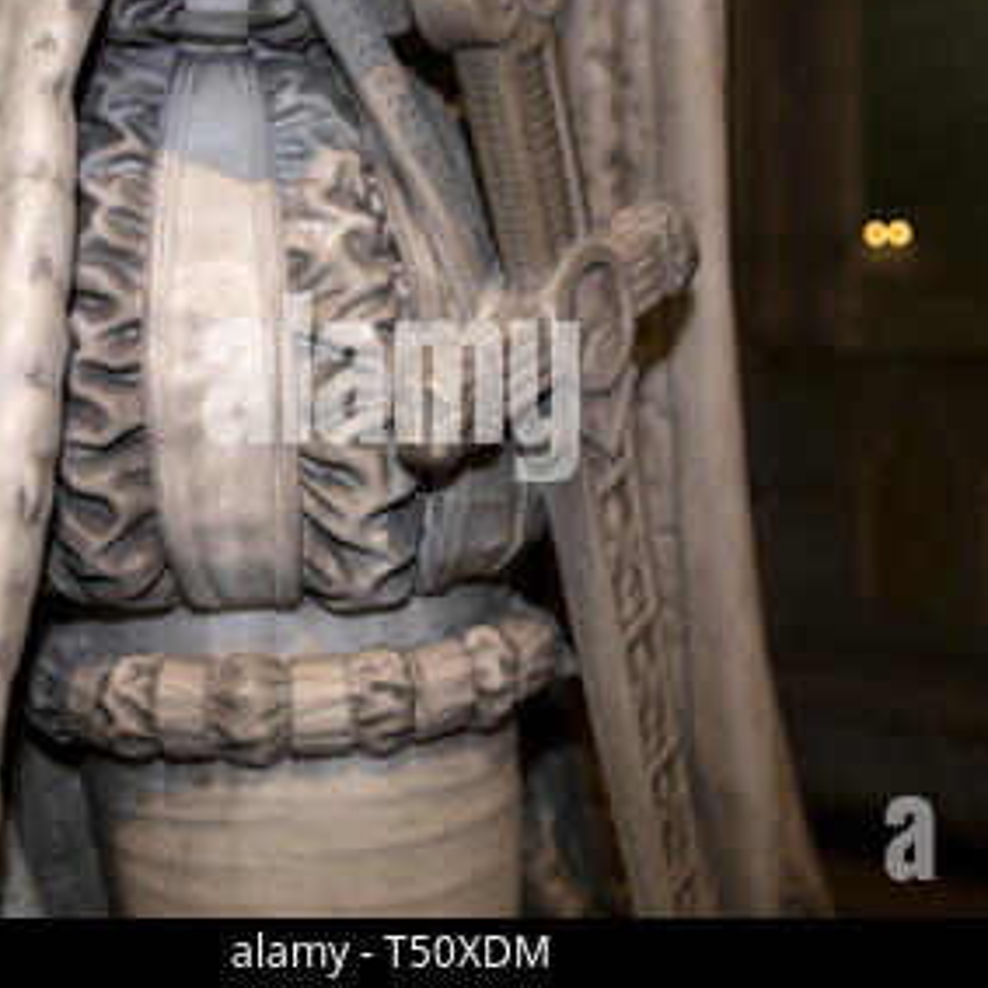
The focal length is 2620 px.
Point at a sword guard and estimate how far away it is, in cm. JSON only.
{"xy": [654, 253], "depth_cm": 129.0}
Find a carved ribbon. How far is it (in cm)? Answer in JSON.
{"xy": [295, 696], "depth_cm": 122.1}
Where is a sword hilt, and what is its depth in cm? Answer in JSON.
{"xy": [507, 71], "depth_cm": 122.3}
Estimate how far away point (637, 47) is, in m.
1.372
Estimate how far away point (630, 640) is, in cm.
130.1
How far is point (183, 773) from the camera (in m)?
1.254
